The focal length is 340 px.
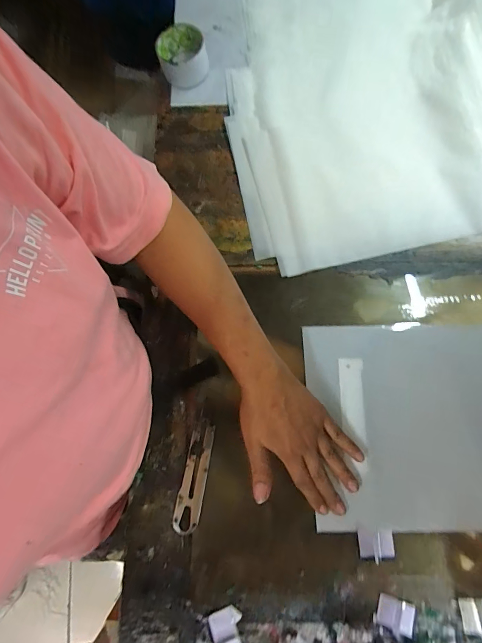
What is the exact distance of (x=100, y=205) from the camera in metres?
0.301

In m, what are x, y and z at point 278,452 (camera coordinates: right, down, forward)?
(0.043, 0.150, 0.386)

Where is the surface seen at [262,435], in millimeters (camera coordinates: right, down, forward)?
(24, 129, 385)

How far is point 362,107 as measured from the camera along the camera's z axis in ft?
1.790

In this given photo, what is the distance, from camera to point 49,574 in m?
1.105

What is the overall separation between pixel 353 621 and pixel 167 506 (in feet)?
0.803

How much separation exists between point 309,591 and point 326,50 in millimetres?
798

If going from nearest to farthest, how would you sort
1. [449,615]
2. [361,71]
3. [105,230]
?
[105,230], [449,615], [361,71]

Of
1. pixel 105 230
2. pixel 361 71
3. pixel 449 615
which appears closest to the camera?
pixel 105 230

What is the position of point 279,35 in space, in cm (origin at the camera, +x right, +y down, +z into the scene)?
(6.4, -47.2, 56.0)

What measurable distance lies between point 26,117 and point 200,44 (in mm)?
466

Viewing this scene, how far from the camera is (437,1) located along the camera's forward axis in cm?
55.7

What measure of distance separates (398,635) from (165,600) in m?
0.259

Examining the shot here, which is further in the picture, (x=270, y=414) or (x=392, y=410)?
(x=392, y=410)

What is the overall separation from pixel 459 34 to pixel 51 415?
2.498ft

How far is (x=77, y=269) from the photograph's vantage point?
0.905ft

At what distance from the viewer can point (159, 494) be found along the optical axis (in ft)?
1.369

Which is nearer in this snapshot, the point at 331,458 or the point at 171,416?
the point at 331,458

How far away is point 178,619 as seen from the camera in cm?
38.1

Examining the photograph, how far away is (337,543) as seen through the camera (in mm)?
400

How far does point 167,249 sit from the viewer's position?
347 millimetres

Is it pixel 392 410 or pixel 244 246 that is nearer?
pixel 392 410

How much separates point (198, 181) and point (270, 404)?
1.218 feet
